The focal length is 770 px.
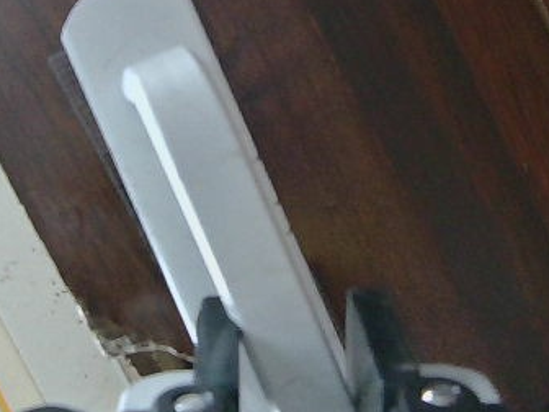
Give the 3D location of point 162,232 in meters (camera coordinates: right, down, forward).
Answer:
(-0.023, 0.005, 0.156)

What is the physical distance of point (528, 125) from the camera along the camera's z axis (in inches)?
10.89

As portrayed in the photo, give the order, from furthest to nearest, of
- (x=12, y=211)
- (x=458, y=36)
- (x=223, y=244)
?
(x=458, y=36) → (x=12, y=211) → (x=223, y=244)

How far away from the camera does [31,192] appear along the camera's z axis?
0.542ft

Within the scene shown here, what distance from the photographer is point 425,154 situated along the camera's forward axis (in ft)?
0.890

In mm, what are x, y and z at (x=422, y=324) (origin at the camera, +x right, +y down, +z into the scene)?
(51, 40, 271)

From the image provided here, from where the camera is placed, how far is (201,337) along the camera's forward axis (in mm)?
136

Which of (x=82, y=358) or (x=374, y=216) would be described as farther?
(x=82, y=358)

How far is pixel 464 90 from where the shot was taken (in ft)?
0.895

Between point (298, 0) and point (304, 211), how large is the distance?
48 millimetres

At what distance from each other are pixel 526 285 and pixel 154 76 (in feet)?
0.613

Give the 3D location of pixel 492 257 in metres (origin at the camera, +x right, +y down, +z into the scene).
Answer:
(0.077, 0.018, 0.276)

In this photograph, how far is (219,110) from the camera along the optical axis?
138 millimetres

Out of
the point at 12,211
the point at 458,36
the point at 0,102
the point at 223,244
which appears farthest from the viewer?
the point at 458,36

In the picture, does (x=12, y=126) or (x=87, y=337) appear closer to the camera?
(x=12, y=126)

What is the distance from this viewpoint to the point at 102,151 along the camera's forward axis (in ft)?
0.545

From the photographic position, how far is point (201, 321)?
0.466 ft

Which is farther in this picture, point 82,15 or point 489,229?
point 489,229

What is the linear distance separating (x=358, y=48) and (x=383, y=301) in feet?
0.455

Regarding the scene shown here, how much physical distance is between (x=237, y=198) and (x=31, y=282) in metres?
0.141

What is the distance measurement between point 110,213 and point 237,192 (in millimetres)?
43

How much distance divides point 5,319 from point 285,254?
0.148 meters

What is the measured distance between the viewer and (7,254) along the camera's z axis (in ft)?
0.828
